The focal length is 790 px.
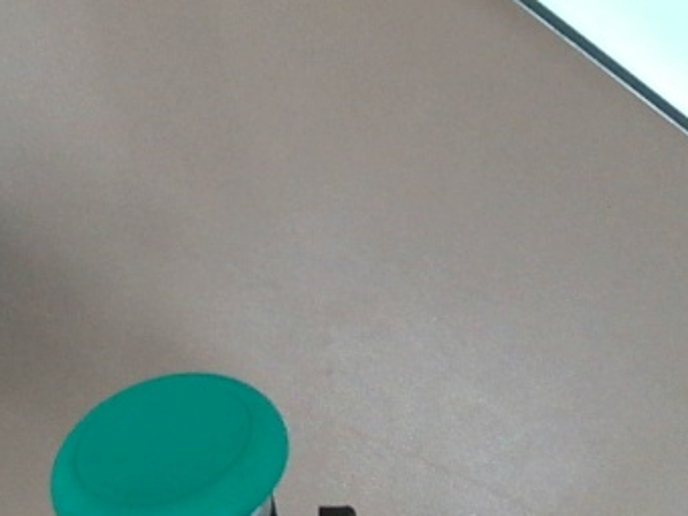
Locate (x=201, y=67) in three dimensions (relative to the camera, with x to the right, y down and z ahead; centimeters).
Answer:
(-7.1, -9.4, 38.4)

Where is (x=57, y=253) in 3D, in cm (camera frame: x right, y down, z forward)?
(-13.8, -0.2, 36.8)

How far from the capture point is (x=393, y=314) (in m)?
0.398

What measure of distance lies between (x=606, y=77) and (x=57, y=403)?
325mm

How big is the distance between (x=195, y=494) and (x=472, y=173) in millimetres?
315

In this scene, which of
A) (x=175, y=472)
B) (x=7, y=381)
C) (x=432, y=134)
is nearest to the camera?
(x=175, y=472)

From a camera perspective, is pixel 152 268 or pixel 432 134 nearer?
pixel 152 268

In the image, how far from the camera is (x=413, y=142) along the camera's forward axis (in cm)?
40.3

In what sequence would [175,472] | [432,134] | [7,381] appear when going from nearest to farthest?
[175,472], [7,381], [432,134]

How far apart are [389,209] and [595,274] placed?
0.115 m

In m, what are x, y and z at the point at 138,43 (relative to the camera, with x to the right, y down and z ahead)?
(-0.101, -0.105, 0.378)

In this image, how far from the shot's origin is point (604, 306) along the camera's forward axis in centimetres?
42.0

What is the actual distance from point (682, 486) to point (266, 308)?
240 mm

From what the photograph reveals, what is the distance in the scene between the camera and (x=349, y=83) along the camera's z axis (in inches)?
15.65

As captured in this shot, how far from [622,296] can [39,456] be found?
1.004 feet

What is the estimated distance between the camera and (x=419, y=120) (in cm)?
40.4

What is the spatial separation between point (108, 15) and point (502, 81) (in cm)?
20.2

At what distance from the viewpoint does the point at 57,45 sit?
1.216 ft

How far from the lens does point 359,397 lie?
0.394m

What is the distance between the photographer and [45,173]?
1.208ft

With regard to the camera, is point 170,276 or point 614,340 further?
point 614,340

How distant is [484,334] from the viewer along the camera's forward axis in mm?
407
